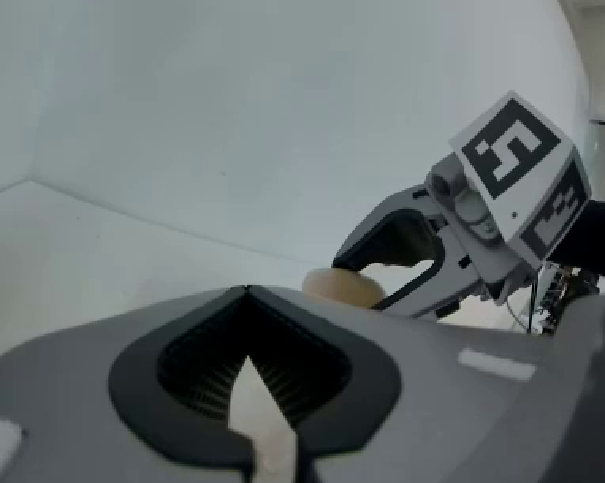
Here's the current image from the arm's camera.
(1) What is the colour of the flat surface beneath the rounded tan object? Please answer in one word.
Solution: White
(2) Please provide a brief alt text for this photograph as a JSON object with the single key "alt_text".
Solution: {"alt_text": "A grey robotic gripper at the right reaches towards a rounded tan object, with another gripper in the foreground."}
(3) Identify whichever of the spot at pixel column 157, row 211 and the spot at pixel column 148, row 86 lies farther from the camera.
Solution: From the camera's viewpoint, the farther of the spot at pixel column 157, row 211 and the spot at pixel column 148, row 86 is the spot at pixel column 157, row 211.
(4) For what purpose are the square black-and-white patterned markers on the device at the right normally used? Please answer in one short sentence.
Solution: They are normally used to allow a camera to identify and track the position of an object.
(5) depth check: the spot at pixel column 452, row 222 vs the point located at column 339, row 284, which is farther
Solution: Between the spot at pixel column 452, row 222 and the point located at column 339, row 284, the more distant from the lens is the point located at column 339, row 284.
